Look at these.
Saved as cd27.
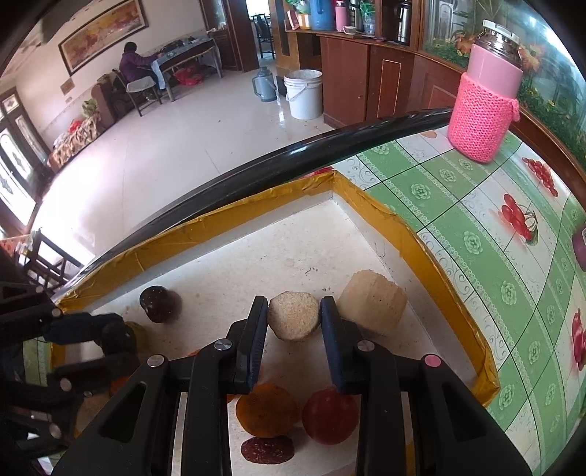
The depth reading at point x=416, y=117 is 24 cm.
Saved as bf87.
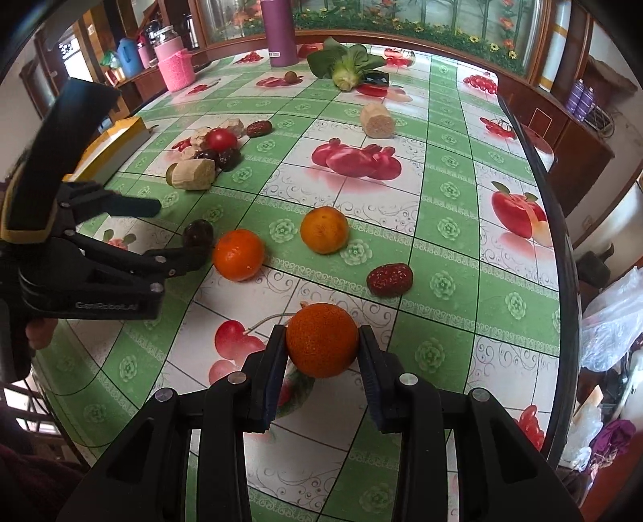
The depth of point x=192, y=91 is 39 cm.
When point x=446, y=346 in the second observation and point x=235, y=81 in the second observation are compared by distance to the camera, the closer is point x=446, y=346 in the second observation.
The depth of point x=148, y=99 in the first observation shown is 242 cm.
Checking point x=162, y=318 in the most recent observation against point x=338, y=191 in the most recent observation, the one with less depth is point x=162, y=318 in the most recent observation.
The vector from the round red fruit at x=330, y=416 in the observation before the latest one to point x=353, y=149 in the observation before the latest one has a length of 22 cm.
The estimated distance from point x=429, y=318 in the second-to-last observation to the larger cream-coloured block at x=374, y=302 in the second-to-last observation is 5 cm.
